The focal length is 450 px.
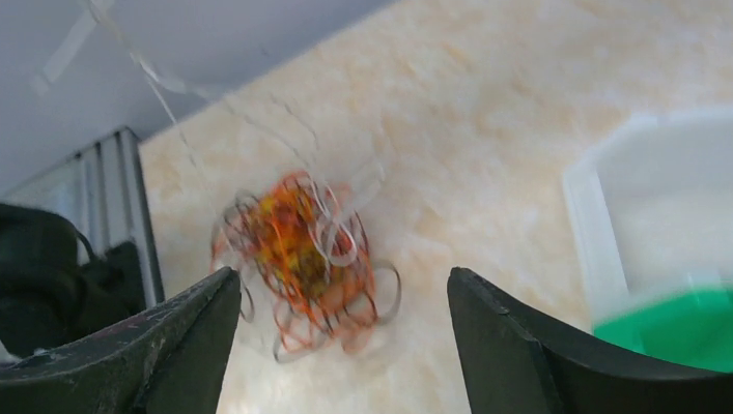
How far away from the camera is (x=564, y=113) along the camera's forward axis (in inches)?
15.91

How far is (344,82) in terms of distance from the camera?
1.709 feet

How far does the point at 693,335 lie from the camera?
23.8cm

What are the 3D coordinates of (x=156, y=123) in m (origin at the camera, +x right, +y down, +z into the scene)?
(-0.290, -0.115, 0.612)

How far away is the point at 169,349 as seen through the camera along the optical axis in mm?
91

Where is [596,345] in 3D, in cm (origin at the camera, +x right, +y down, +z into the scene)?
(4.3, 2.6, 8.4)

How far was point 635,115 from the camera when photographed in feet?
1.252

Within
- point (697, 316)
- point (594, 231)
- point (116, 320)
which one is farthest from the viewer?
point (116, 320)

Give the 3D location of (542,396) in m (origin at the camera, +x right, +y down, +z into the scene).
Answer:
(0.031, 0.034, 0.079)

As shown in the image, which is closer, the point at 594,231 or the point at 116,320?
the point at 594,231

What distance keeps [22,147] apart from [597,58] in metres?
0.675

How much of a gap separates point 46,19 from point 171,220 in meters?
0.265

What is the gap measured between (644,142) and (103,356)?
0.319 m

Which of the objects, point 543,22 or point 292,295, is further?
point 543,22

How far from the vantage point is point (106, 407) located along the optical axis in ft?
0.220

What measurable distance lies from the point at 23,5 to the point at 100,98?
0.124 meters

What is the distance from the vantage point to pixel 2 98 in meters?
0.514

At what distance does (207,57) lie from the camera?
0.585 m

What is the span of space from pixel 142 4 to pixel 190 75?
0.326 ft

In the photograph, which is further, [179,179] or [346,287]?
[179,179]

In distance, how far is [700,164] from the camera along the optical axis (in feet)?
0.992

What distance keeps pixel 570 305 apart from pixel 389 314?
128mm

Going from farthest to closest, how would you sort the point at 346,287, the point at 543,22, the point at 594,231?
1. the point at 543,22
2. the point at 346,287
3. the point at 594,231
